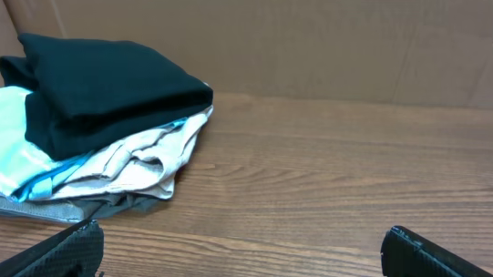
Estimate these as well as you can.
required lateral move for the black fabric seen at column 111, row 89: left
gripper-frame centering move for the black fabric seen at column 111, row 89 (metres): 0.152 left; 0.032 down
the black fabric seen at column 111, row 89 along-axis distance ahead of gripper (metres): 0.250
